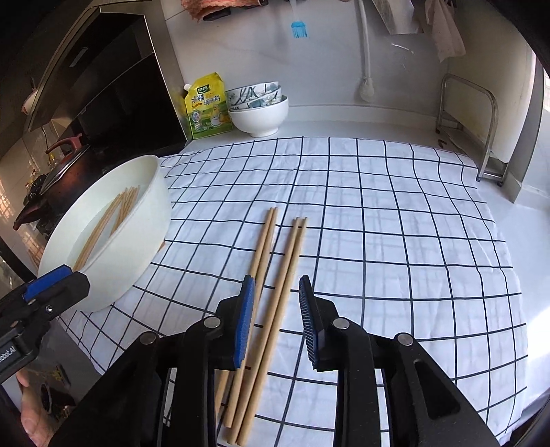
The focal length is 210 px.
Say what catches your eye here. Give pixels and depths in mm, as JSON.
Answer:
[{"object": "basin", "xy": [138, 248], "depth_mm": 203}]

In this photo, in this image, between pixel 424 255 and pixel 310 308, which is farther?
pixel 424 255

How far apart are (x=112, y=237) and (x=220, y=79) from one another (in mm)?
483

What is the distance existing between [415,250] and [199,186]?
0.33 meters

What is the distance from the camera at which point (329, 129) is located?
1.383 ft

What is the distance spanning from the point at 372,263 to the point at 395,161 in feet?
0.64

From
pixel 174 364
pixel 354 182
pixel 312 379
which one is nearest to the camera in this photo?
pixel 174 364

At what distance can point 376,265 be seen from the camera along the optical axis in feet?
0.62

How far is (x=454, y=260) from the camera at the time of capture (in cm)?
16.8

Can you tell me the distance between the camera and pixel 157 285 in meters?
0.22

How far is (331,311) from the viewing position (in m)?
0.09

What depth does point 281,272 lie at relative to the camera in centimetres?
20.0

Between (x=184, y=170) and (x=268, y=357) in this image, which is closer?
(x=268, y=357)

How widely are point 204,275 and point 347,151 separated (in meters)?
0.28

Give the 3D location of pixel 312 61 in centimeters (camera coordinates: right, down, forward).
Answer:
(8.4, -39.7, 35.7)

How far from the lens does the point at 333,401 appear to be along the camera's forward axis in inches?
4.65

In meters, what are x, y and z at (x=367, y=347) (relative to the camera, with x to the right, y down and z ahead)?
(0.032, 0.040, 0.062)

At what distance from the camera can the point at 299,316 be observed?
0.566 ft
